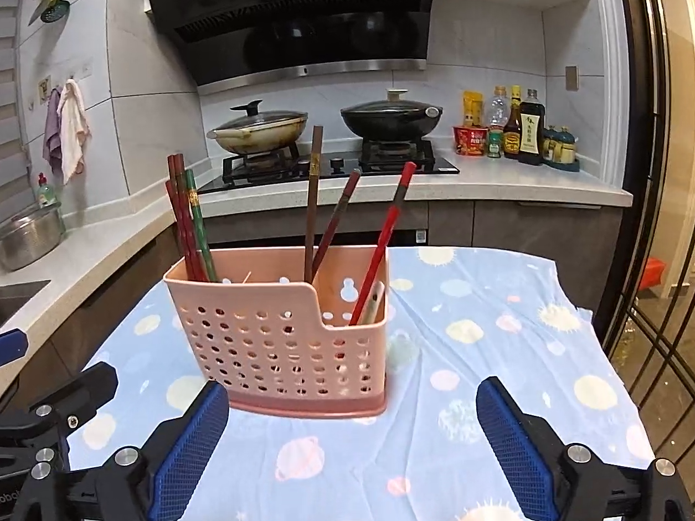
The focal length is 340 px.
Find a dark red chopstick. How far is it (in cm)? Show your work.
Position in the image: (334, 216)
Endpoints: (311, 272), (357, 169)
Size in pixels = √((357 − 311)² + (272 − 169)²) = 113 px
Real size ≈ 9.1 cm
Distance = focal length × real size ÷ size in pixels = 340 × 9.1 ÷ 113 = 27.4 cm
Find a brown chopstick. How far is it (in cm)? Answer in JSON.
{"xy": [310, 229], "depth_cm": 26.0}
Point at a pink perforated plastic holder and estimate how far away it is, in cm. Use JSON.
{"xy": [261, 336], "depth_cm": 26.5}
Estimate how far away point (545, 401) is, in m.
0.30
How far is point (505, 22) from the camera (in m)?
0.96
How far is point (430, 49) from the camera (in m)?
1.06
